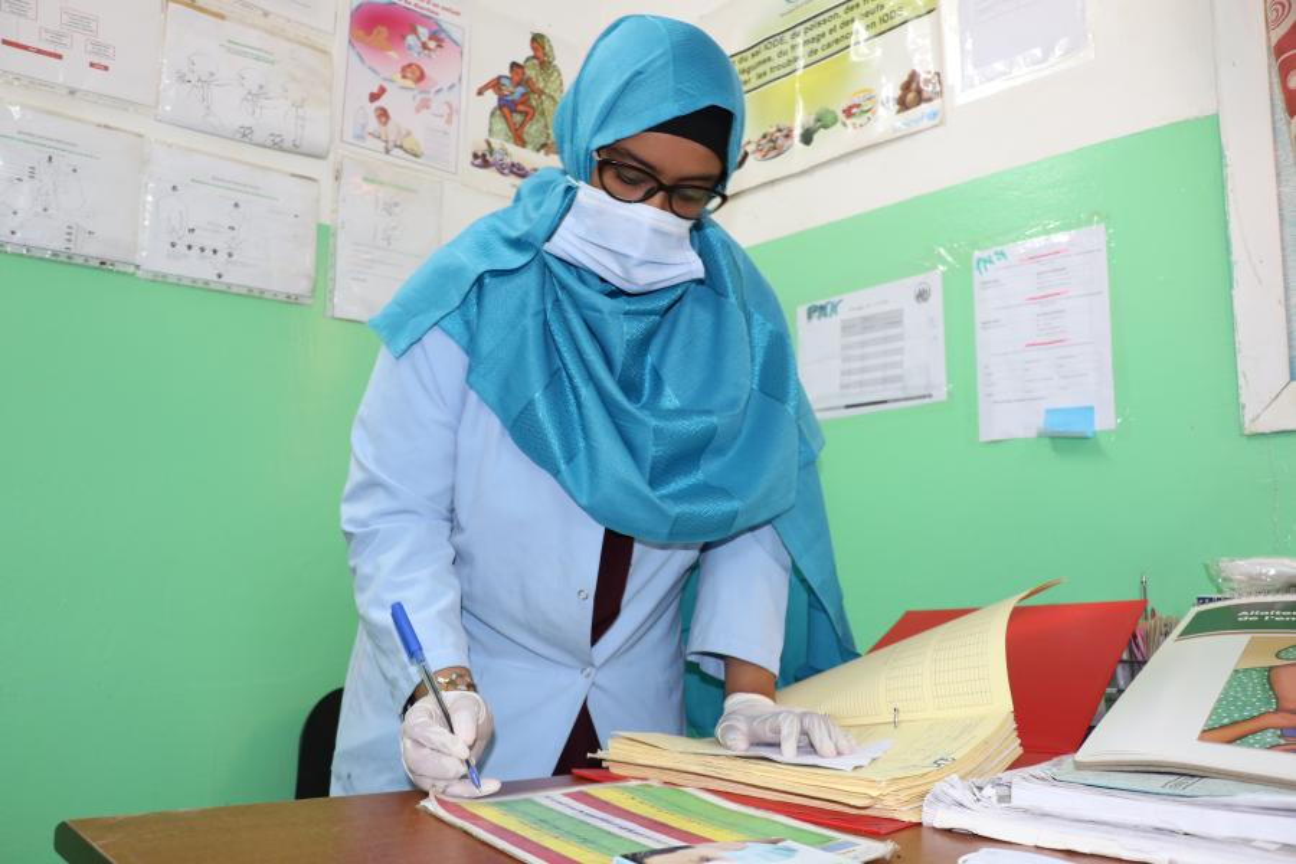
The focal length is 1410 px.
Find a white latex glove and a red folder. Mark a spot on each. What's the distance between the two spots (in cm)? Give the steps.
White latex glove: pixel (778, 727), depth ≈ 111.8 cm
Red folder: pixel (1034, 678), depth ≈ 110.8 cm
Difference across the image ≈ 20.4 cm
Depth difference = 111.8 - 110.8 = 1.0 cm
Distance = sqrt(difference across the image^2 + depth difference^2) = sqrt(20.4^2 + 1.0^2) = 20.4 cm
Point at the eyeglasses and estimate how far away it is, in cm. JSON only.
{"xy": [651, 185], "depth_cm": 129.8}
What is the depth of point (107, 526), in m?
1.709
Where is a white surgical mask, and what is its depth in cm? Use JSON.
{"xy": [625, 242], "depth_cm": 129.8}
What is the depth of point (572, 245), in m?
1.295
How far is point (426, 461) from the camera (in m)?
1.231
